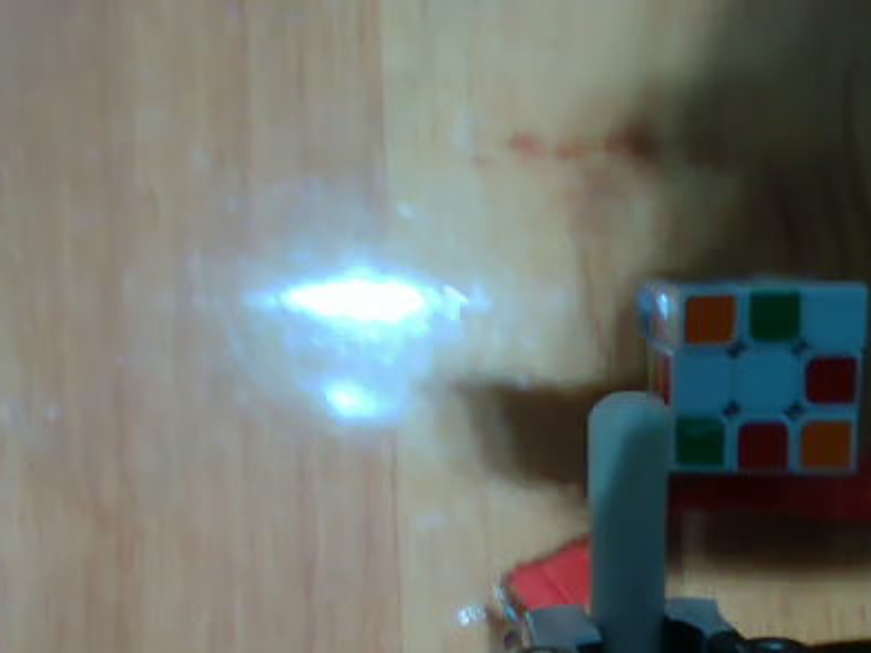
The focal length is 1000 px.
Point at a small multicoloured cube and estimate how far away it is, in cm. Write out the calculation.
Position in the image: (756, 343)
Edge pixels: (754, 283), (754, 471)
Size in pixels = 471 - 283 = 188 px
True size ≈ 5.6 cm
Distance from the camera = focal length × true size / size in pixels = 1000 × 5.6 / 188 = 29.8 cm
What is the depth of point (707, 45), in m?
0.336
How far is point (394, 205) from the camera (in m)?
0.348
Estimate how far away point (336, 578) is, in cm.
37.1
